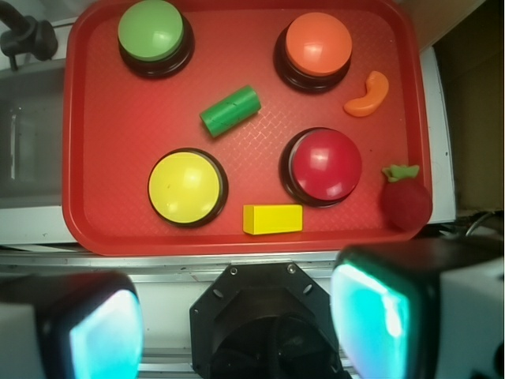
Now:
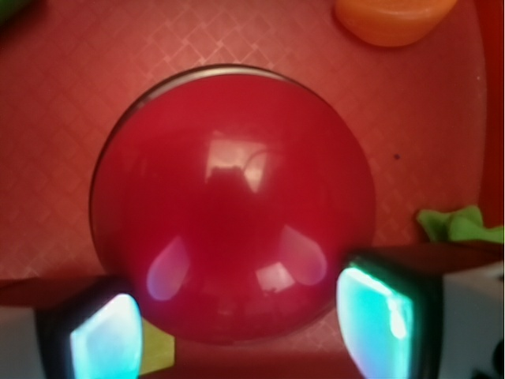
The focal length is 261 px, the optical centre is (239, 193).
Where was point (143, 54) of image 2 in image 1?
[288, 126]
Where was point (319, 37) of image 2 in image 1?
[339, 116]
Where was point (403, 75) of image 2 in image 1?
[369, 124]
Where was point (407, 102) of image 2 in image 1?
[372, 132]
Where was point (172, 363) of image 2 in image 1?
[301, 227]
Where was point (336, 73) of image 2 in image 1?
[346, 126]
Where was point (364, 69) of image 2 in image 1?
[355, 124]
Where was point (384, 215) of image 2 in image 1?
[369, 170]
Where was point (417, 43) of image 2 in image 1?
[373, 112]
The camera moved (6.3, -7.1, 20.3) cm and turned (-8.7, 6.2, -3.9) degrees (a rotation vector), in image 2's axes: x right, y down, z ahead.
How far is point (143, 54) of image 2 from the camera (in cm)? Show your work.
Same point in image 1: (288, 126)
Lens distortion: too large to triangulate
Depth by eye: about 8.4 cm
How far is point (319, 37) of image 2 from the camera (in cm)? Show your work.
Same point in image 1: (339, 116)
Lens distortion: too large to triangulate
Depth by eye: about 8.9 cm
